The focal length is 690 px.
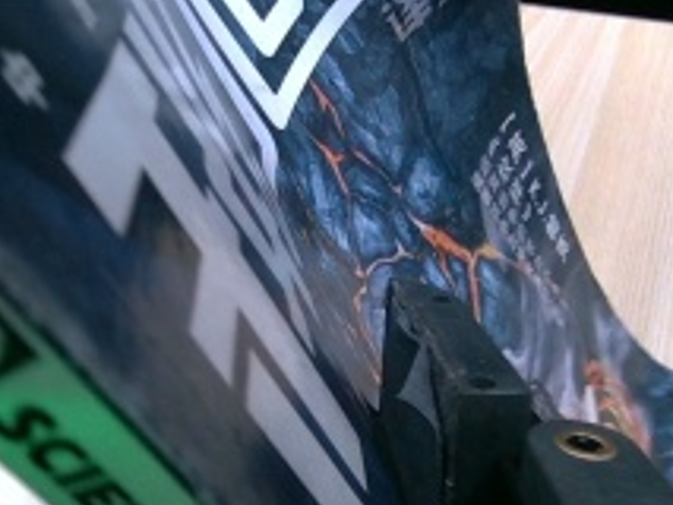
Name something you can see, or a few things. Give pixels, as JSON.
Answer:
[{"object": "cover", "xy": [229, 194]}]

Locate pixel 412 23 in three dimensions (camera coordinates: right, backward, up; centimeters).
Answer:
(1.7, -16.3, 5.2)

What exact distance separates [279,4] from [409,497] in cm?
8.8

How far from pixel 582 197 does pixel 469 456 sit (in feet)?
1.015

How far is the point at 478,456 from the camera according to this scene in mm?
77

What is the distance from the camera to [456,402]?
7.6cm

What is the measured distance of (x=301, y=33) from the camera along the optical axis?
135 millimetres

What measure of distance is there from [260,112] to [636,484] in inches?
2.63

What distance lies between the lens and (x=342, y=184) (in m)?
0.139

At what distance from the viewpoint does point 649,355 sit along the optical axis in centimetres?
28.9

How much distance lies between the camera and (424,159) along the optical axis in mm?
165

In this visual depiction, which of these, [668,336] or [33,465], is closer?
[33,465]

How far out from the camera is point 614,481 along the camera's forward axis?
0.070 meters

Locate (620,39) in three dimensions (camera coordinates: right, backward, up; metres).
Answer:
(0.171, -0.448, 0.129)

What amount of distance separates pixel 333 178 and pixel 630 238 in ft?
0.813

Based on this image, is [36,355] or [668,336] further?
[668,336]

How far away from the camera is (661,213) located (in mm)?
351

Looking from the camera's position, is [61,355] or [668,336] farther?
[668,336]
